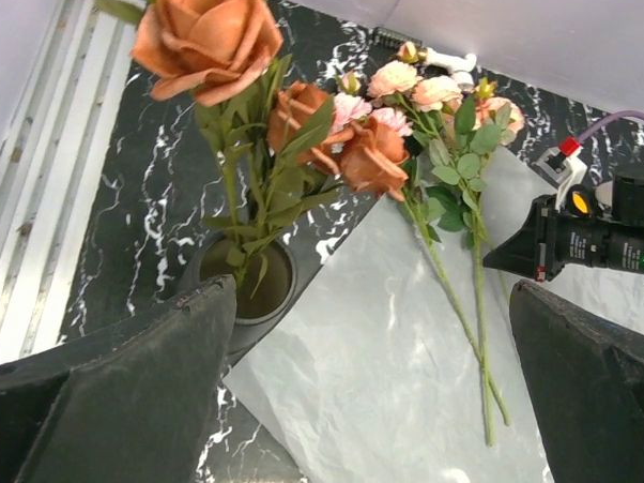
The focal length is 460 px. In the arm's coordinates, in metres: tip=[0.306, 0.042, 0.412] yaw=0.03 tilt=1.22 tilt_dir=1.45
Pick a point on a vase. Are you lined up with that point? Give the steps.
Vase: pixel (261, 303)
Going straight down, the gripper lands at: (227, 351)
Error right in the image ≈ -0.002 m
Error up in the image ≈ 0.022 m
Image right, in the arm's axes = (cos(yaw), sin(yaw)) = (cos(0.03), sin(0.03)) = (1.000, 0.030)
Image up, in the arm's axes = (-sin(yaw), cos(yaw)) = (-0.030, 1.000)
Move = error right × image right + error up × image up = -0.002 × (1.000, 0.030) + 0.022 × (-0.030, 1.000) = (-0.003, 0.022) m
New position = tip + move = (0.306, 0.042) + (-0.003, 0.022) = (0.303, 0.064) m
Distance to move = √((-0.003)² + 0.022²) = 0.022 m
Lined up (within 0.02 m)? 0.022 ≥ 0.02, so no
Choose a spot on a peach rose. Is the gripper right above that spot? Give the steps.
Peach rose: pixel (208, 43)
Going straight down, the gripper lands at: (227, 351)
Error right in the image ≈ -0.059 m
Error up in the image ≈ 0.085 m
Image right, in the arm's axes = (cos(yaw), sin(yaw)) = (cos(0.03), sin(0.03)) = (1.000, 0.030)
Image up, in the arm's axes = (-sin(yaw), cos(yaw)) = (-0.030, 1.000)
Move = error right × image right + error up × image up = -0.059 × (1.000, 0.030) + 0.085 × (-0.030, 1.000) = (-0.062, 0.083) m
New position = tip + move = (0.306, 0.042) + (-0.062, 0.083) = (0.244, 0.125) m
Distance to move = √((-0.062)² + 0.083²) = 0.104 m
Lined up (within 0.02 m)? 0.104 ≥ 0.02, so no
